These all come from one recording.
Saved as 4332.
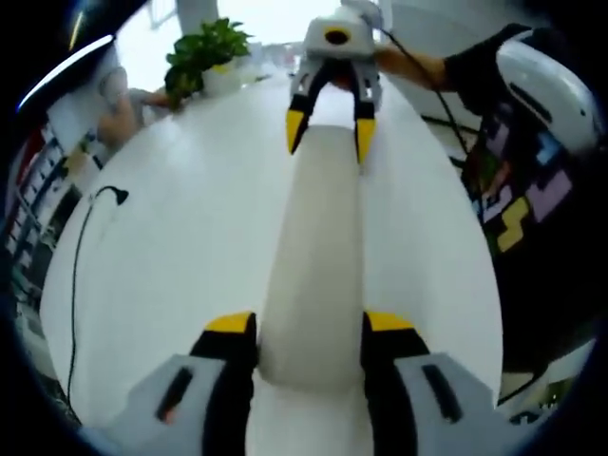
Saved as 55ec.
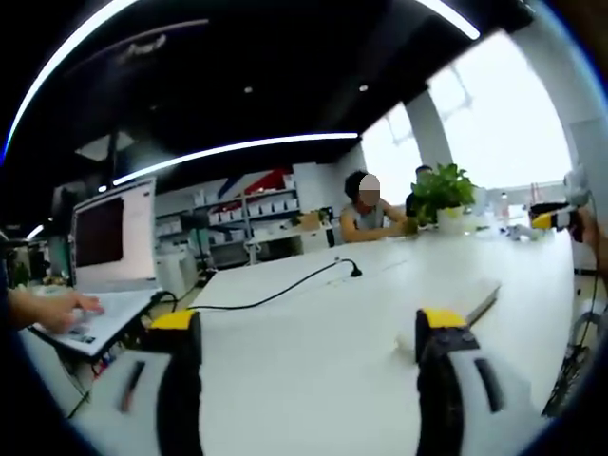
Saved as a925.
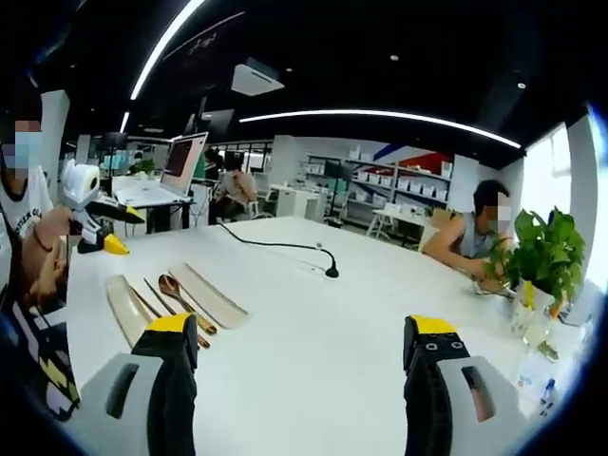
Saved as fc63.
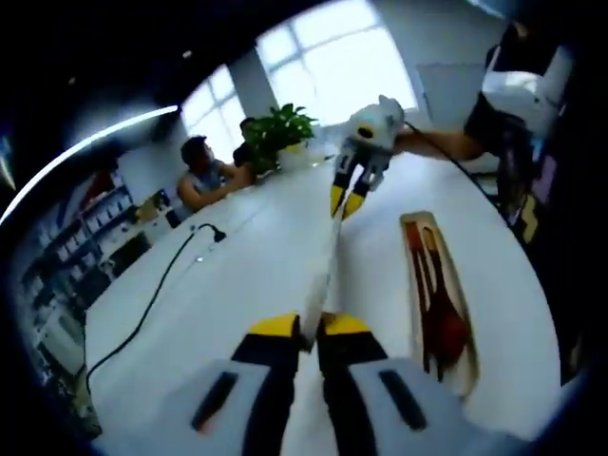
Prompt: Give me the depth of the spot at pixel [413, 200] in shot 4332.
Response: 19.5 centimeters from the camera.

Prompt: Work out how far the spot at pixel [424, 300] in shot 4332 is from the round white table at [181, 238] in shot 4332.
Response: About 25.6 centimeters apart.

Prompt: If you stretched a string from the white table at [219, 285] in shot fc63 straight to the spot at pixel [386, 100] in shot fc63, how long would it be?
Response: Somewhere around 38.8 centimeters.

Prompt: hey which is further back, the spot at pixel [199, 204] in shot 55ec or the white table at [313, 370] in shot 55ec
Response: I'd go with the spot at pixel [199, 204] in shot 55ec.

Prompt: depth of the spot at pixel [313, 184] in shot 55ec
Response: Maybe 545.4 centimeters.

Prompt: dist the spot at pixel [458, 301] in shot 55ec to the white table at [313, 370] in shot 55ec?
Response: Looks like 29.1 centimeters.

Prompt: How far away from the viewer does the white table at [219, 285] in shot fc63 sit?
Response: About 29.9 centimeters from the camera.

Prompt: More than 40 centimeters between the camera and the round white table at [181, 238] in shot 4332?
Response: No.

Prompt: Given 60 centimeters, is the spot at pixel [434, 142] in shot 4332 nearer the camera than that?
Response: Yes.

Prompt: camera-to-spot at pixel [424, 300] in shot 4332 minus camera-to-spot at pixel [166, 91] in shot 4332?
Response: Something like -43.4 centimeters.

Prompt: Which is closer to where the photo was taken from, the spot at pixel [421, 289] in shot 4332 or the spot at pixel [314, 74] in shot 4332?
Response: The spot at pixel [421, 289] in shot 4332 is nearer.

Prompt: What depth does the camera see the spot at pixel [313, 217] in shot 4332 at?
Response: Approximately 13.0 centimeters.

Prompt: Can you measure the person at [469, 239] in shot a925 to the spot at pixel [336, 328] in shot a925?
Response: roughly 100.7 centimeters

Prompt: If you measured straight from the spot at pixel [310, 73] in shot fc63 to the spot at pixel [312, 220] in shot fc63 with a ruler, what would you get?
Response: That's roughly 256.4 centimeters.

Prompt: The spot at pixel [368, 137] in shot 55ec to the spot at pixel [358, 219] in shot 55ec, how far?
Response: Somewhere around 339.9 centimeters.

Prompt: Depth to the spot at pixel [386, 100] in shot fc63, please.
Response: Depth: 22.5 centimeters.

